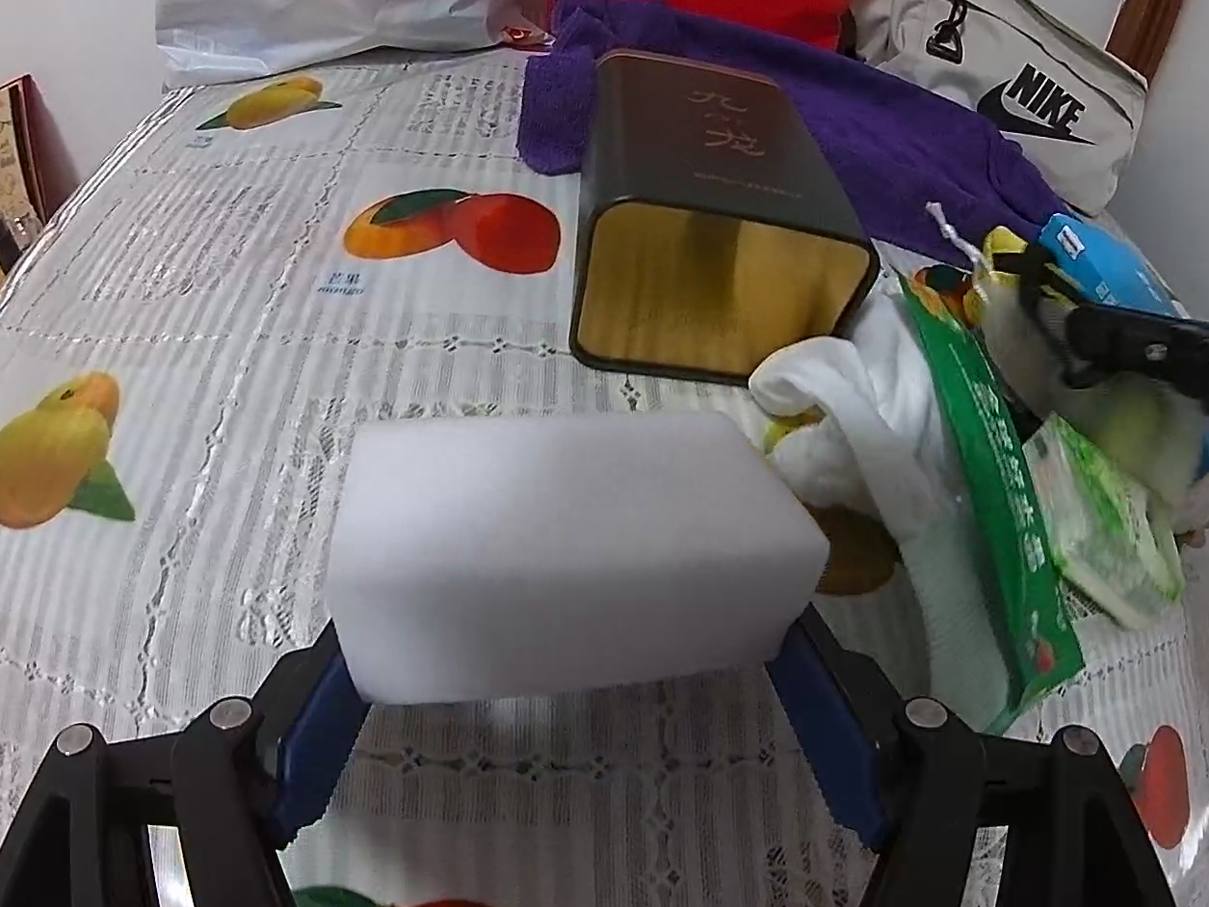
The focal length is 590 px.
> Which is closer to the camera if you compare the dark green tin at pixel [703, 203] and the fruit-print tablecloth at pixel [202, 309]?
I'd say the dark green tin.
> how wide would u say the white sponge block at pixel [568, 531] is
Roughly 5.0 cm.
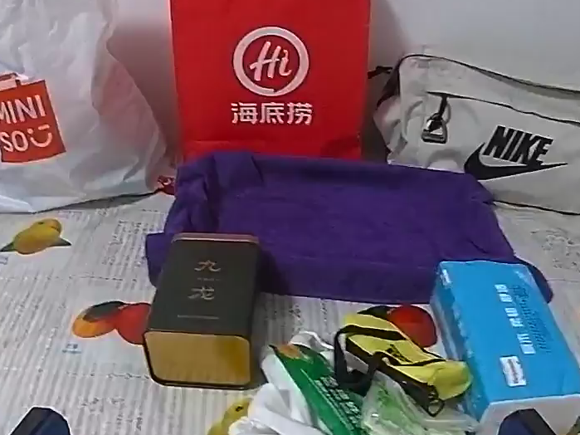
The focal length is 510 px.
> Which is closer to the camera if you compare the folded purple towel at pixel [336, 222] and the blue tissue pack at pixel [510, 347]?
I'd say the blue tissue pack.
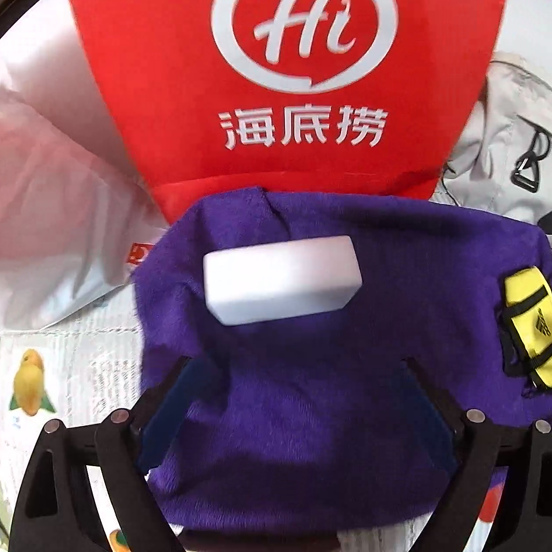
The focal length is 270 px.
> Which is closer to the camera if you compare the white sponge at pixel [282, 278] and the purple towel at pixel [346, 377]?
I'd say the white sponge.
